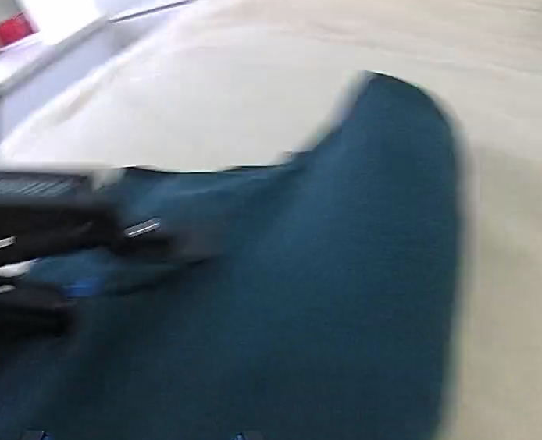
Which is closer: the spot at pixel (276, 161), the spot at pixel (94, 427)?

The spot at pixel (94, 427), I think.

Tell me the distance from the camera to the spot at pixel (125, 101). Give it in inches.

I'd estimate 20.8 inches.

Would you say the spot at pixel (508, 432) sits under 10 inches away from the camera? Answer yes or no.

Yes.

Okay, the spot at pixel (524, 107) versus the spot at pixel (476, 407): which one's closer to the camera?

The spot at pixel (476, 407) is nearer.

